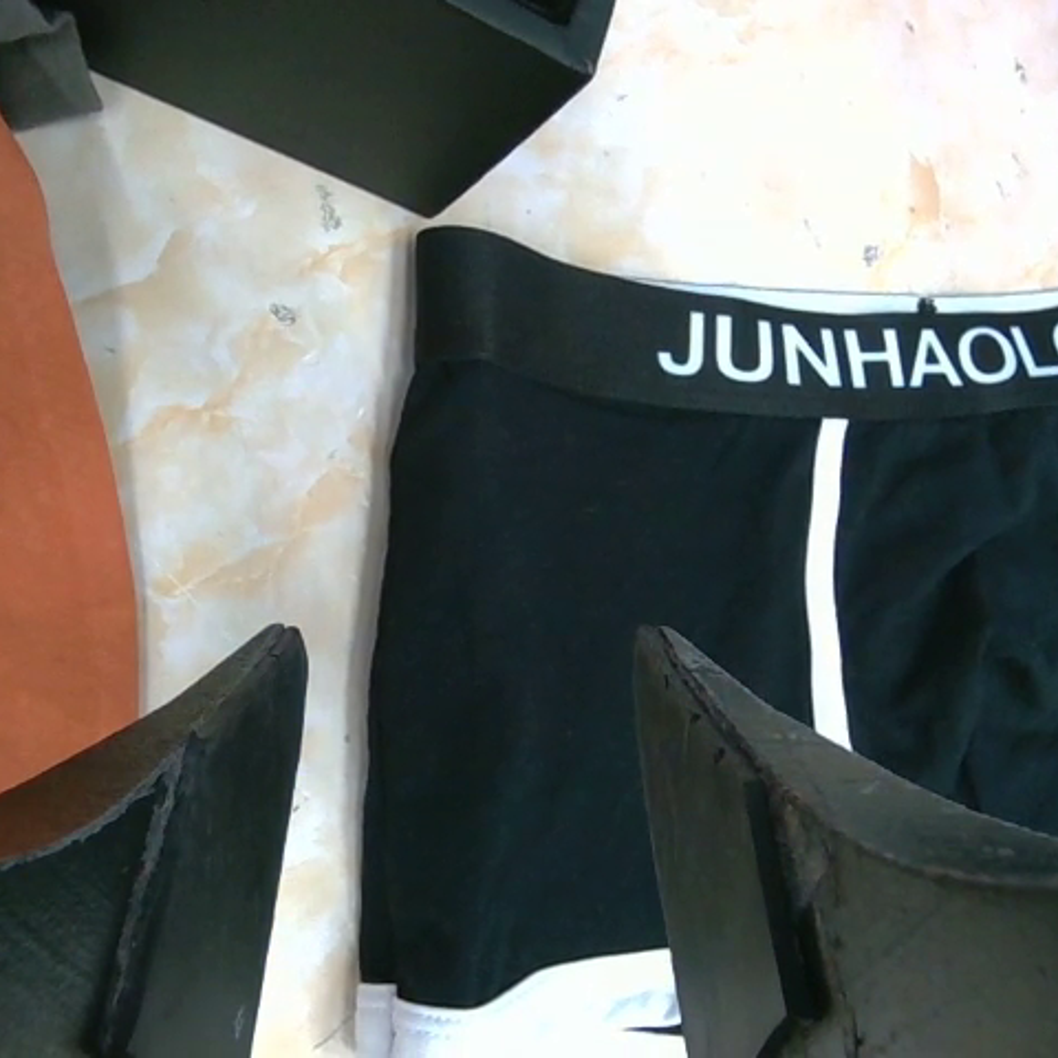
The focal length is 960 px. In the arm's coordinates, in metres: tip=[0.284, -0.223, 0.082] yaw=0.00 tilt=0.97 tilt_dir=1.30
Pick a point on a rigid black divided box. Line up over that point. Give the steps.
Rigid black divided box: at (395, 89)
Spot straight below the gripper: (357, 630)
Gap right in the image ≈ -0.007 m (measured parallel to the ground, though from here the point appears right of the landing spot)
Gap up in the image ≈ 0.098 m
Image right, in the arm's axes = (cos(yaw), sin(yaw)) = (cos(0.00), sin(0.00)) = (1.000, 0.000)
Image up, in the arm's axes = (-sin(yaw), cos(yaw)) = (0.000, 1.000)
Move = gap right · image right + gap up · image up = -0.007 · (1.000, 0.000) + 0.098 · (0.000, 1.000) = (-0.007, 0.098) m
Goal = tip + move = (0.284, -0.223) + (-0.007, 0.098) = (0.277, -0.125) m
Length of the move = √((-0.007)² + 0.098²) = 0.098 m
Lined up to begin with (within 0.02 m)? 0.098 ≥ 0.02, so no
